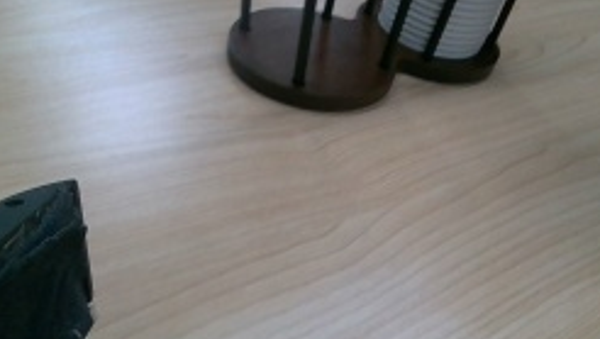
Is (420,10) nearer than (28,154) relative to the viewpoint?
No

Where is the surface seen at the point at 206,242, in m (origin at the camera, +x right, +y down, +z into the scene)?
(-0.039, 0.031, 0.219)

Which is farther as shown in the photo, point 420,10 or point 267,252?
point 420,10

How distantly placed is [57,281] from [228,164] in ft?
0.60

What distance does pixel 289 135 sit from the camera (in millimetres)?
284

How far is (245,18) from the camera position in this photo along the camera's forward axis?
1.094 feet

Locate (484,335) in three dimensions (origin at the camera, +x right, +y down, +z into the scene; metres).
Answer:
(0.074, 0.066, 0.210)

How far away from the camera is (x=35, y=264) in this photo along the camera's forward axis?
0.229 ft

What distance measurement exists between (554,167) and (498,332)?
0.14 meters

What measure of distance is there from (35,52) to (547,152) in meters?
0.30

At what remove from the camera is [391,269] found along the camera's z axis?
22.7cm

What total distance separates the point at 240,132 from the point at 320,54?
0.09 metres

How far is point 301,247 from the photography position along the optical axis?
0.23m

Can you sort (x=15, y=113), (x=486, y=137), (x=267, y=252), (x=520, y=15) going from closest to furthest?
(x=267, y=252) → (x=15, y=113) → (x=486, y=137) → (x=520, y=15)

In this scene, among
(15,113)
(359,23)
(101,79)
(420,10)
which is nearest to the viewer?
(15,113)

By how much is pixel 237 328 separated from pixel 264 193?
7.3cm

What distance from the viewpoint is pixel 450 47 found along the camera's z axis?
13.86 inches

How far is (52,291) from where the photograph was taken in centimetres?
7.4

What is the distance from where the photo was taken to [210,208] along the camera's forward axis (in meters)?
0.23

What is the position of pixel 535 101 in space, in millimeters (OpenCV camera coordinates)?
(160, -46, 363)

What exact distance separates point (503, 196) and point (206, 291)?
16.6 centimetres

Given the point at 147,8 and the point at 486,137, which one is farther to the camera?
the point at 147,8

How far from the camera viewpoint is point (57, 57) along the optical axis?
30.0 cm
